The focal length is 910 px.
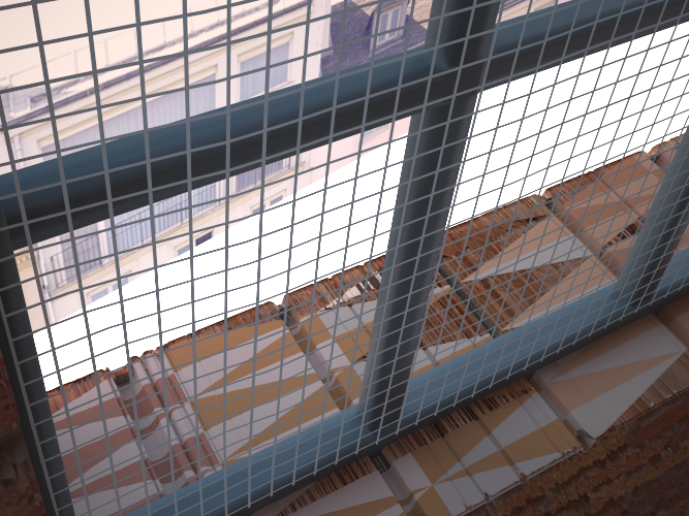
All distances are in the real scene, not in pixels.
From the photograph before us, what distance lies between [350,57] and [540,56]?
19.8 ft

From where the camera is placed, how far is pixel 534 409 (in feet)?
2.88

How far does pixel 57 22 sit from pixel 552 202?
3.98 m

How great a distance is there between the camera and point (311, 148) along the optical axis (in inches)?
19.5

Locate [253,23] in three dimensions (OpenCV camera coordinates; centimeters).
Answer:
(-56, -145, 548)

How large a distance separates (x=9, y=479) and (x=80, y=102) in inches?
190

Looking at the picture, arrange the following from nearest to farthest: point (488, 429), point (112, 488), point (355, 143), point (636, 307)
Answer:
point (112, 488) < point (488, 429) < point (636, 307) < point (355, 143)

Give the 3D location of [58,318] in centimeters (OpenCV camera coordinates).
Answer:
(-191, 40, 608)

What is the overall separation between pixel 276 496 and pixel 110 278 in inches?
221

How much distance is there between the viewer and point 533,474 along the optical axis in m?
0.84

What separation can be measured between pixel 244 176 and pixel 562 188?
18.1ft

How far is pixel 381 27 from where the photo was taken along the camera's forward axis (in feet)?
21.1

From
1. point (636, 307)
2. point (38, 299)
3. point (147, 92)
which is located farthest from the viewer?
point (38, 299)

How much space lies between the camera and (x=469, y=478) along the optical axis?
83 centimetres

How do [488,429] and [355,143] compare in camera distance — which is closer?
[488,429]

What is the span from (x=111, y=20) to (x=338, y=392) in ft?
14.0

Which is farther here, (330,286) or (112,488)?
(330,286)

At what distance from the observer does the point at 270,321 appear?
91cm

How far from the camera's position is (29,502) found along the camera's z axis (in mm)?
433

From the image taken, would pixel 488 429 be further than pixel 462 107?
Yes

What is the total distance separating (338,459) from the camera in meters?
0.75

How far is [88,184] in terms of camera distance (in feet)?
1.41

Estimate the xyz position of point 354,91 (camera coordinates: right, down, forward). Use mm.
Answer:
(6, -91, 492)
